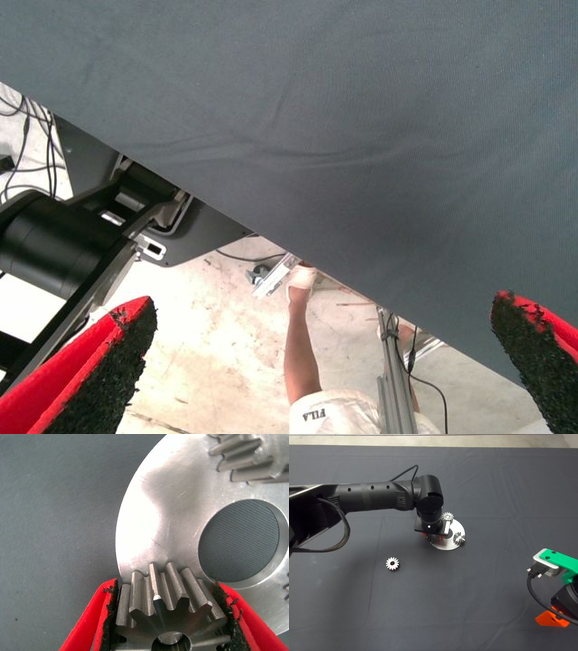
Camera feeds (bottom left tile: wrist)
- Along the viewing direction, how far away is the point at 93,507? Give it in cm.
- Around 9.8 centimetres.
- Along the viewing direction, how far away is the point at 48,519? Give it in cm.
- Around 9.9 centimetres.
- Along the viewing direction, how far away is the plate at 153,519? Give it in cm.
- Around 9.0 centimetres.
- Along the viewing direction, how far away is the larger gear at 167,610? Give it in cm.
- Around 6.8 centimetres.
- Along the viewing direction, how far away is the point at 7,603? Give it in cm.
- Around 11.3 centimetres.
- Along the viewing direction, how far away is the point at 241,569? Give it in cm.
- Around 11.2 centimetres.
